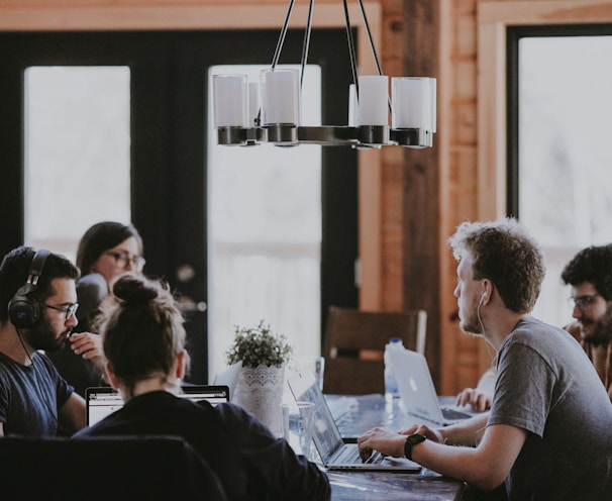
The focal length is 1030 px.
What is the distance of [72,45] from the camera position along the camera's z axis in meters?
4.85

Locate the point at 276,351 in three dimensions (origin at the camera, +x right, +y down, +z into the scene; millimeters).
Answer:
(-78, 265, 2717)

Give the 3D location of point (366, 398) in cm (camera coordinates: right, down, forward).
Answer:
(21, 51, 357)

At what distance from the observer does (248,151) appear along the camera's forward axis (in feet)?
15.8

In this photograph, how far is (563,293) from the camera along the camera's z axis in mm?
4688

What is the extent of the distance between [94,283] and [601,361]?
1647 millimetres

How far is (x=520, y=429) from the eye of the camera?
88.6 inches

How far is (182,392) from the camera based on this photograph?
2.46 meters

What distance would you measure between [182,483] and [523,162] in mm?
3389

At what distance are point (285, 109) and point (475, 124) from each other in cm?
214

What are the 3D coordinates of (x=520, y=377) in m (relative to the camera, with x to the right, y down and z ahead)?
(0.48, 0.28, 2.29)

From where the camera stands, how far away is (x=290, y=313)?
16.0 feet

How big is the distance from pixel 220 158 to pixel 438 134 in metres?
1.04

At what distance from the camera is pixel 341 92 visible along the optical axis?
4.72 metres

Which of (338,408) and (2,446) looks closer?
(2,446)

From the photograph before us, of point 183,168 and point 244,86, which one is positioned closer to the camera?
point 244,86

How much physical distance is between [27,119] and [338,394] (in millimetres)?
2088

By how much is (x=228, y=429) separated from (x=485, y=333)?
0.90 meters

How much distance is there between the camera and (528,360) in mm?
2303

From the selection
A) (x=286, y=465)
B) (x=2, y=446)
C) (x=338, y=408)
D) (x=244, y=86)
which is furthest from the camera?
(x=338, y=408)

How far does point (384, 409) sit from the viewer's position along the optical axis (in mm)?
3369

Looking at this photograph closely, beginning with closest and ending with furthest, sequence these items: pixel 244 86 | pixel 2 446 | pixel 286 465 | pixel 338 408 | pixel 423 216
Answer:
pixel 2 446 → pixel 286 465 → pixel 244 86 → pixel 338 408 → pixel 423 216

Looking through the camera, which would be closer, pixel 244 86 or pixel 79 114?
pixel 244 86
